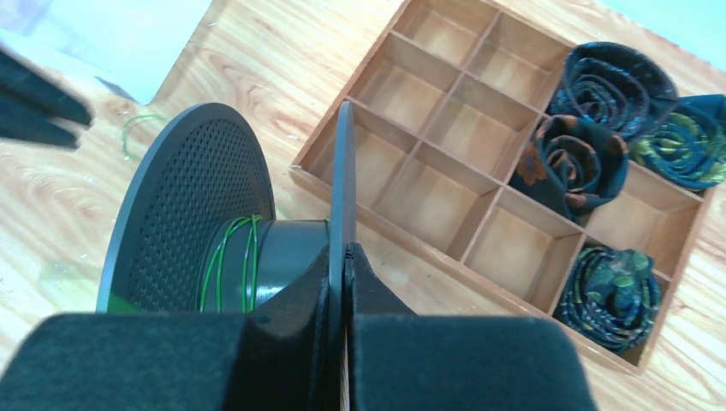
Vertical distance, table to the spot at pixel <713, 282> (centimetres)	0
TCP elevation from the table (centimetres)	21
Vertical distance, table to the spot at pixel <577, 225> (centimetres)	4
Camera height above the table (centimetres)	36
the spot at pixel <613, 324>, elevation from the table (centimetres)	6
